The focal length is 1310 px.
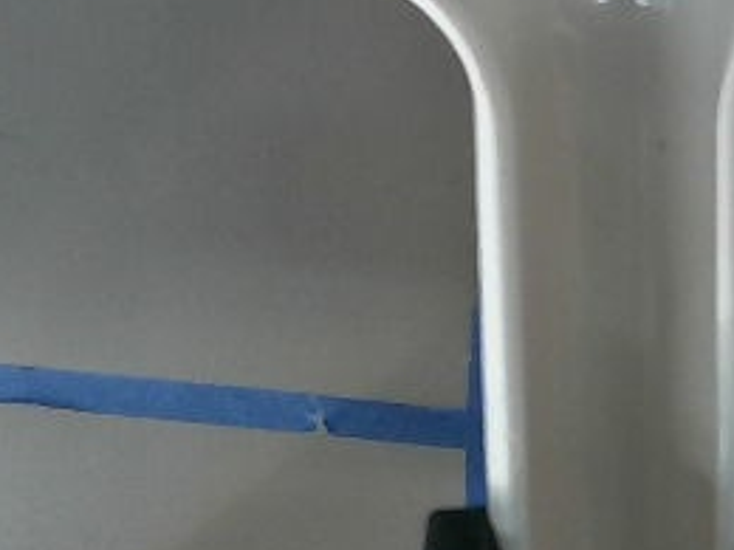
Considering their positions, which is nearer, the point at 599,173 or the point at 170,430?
the point at 599,173

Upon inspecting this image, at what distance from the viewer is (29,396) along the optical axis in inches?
12.02

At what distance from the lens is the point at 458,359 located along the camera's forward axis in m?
0.282

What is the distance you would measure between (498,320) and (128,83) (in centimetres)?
15.8

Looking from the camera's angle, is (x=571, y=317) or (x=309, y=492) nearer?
(x=571, y=317)

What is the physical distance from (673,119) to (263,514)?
0.591ft

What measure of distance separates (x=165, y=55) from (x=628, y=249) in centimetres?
16.0

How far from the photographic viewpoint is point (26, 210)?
296 millimetres

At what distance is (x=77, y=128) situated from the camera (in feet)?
0.949

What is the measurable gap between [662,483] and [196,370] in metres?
0.165

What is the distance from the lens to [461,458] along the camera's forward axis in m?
0.287

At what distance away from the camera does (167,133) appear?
0.286 metres

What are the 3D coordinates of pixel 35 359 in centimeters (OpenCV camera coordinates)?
(-7.4, 1.9, 30.3)

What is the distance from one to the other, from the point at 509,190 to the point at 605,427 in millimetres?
29

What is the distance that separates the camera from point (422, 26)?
271mm

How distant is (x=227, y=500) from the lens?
0.983ft

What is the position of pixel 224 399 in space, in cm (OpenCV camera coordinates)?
(-3.1, 2.8, 29.5)

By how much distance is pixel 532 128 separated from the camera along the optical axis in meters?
0.147

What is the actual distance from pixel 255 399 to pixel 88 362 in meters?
0.038

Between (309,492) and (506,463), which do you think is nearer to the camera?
(506,463)

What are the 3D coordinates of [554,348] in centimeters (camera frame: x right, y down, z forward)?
(2.1, 0.8, 14.7)
